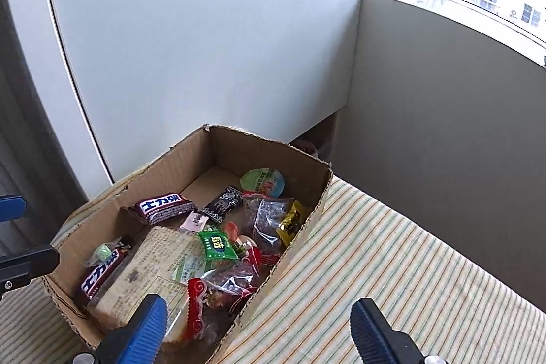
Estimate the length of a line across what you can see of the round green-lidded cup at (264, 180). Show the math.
Real size ≈ 5.0 cm
Opposite edges: (242, 175), (284, 185)
Size in the image = √((284 − 242)² + (185 − 175)²) = 43 px
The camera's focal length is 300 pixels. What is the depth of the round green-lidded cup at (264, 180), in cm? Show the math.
Distance = focal length × real size / size in the image = 300 × 5.0 / 43 = 34.9 cm
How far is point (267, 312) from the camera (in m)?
0.258
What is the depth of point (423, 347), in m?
0.226
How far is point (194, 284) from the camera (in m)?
0.192
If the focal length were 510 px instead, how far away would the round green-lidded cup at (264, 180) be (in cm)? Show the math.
Distance = focal length × real size / size in the image = 510 × 5.0 / 43 = 59.3 cm
